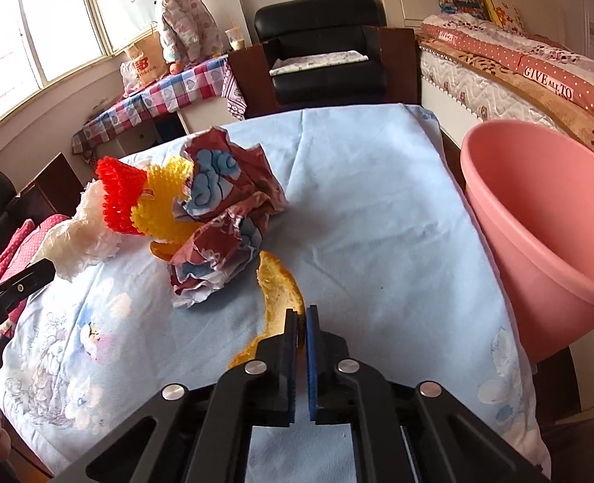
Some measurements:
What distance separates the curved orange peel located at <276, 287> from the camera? roughly 13.4 cm
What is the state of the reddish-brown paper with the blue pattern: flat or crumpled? Crumpled
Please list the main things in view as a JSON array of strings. ["black gripper", "curved piece of peel", "patterned paper", "red netting", "yellow netting", "white crumpled material", "light blue tablecloth", "pink tub", "black chair", "checked tablecloth", "bed", "window"]
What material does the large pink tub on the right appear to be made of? Plastic
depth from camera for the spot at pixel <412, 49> roughly 94.0 cm
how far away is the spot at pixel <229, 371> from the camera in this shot roughly 7.6 cm
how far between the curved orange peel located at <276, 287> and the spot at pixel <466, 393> roughly 11.2 cm
